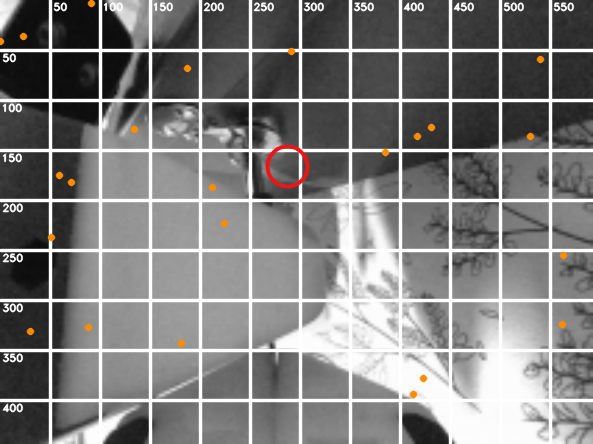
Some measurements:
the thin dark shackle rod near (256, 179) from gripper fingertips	4.8 cm
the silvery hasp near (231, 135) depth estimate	10.3 cm
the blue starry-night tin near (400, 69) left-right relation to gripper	right
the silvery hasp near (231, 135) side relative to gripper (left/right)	left
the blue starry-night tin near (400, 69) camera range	7.0 cm
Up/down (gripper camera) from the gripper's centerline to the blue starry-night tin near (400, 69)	up
